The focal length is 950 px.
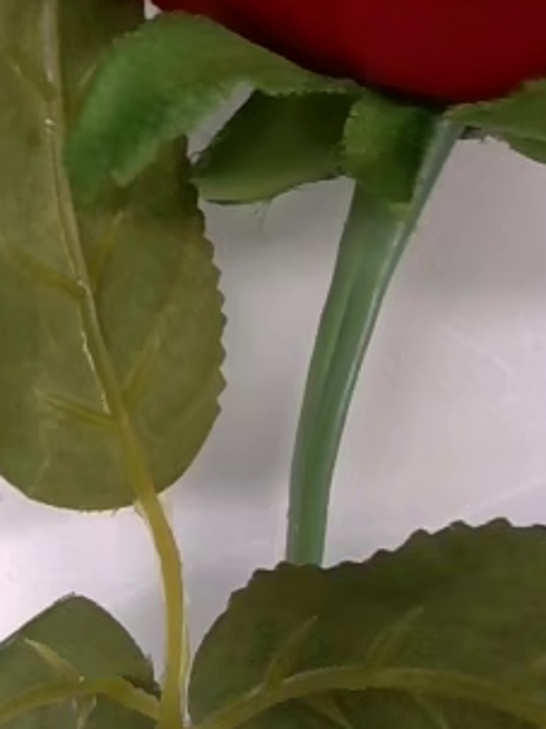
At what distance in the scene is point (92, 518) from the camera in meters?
0.142

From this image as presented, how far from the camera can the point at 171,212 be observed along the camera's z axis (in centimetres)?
10.6

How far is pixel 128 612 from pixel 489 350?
6.9cm

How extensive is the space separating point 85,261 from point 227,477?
53 mm

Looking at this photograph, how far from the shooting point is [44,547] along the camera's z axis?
141 mm

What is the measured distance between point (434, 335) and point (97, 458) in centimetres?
6.0

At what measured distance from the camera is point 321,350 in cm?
14.3

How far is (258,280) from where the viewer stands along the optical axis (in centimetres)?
14.0

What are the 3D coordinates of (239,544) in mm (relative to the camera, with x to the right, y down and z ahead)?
(-5, 28, 148)

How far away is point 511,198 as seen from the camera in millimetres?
147

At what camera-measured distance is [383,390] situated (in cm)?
14.9

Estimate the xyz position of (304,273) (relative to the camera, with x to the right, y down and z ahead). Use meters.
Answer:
(0.004, -0.014, 0.142)

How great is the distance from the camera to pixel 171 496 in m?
0.144

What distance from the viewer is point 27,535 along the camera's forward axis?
0.140 m

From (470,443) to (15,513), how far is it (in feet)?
0.234

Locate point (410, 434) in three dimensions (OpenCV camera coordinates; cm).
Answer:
(2.1, 1.1, 15.1)
